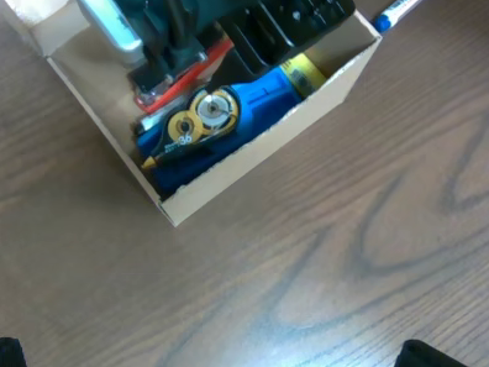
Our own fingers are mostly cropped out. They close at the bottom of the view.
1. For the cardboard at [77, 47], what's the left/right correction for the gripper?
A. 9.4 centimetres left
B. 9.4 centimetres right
A
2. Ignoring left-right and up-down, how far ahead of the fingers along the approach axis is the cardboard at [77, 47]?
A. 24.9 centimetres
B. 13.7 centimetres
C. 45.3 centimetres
A
